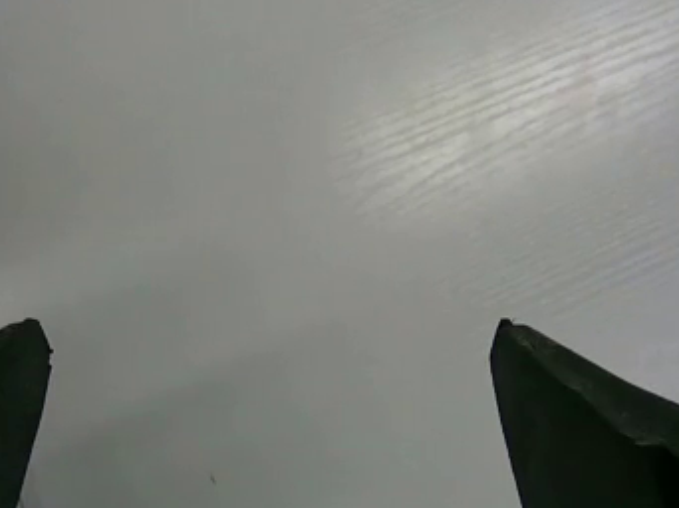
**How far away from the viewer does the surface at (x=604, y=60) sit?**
It's roughly 354 millimetres from the lens.

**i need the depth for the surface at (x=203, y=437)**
Its depth is about 352 millimetres.

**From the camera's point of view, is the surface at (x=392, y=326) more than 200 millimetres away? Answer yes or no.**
yes

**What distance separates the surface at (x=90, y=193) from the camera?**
Approximately 346 millimetres.

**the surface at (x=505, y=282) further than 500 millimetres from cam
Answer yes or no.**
no

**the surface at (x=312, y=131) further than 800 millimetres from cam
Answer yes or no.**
no

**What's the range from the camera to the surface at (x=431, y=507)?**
Depth: 357 millimetres.

